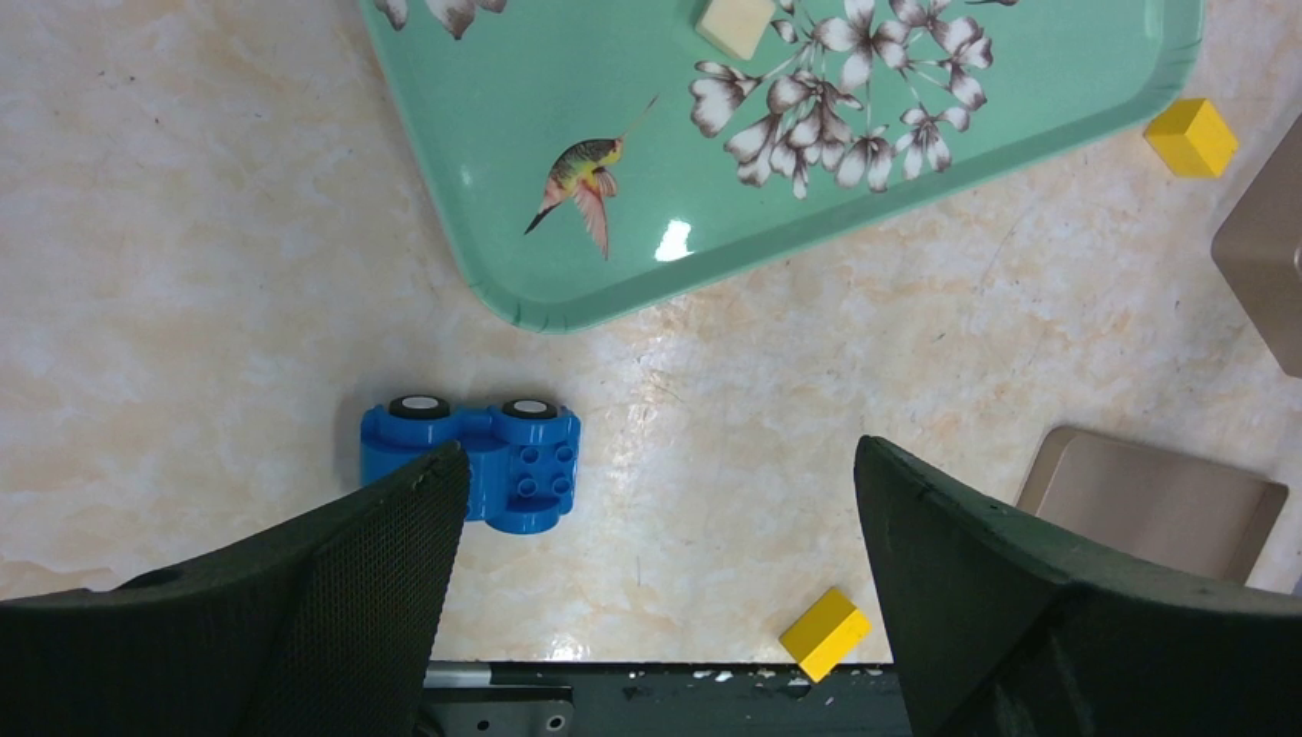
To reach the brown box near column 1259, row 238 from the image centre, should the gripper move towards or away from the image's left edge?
away from
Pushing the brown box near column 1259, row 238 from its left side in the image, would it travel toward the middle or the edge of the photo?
the edge
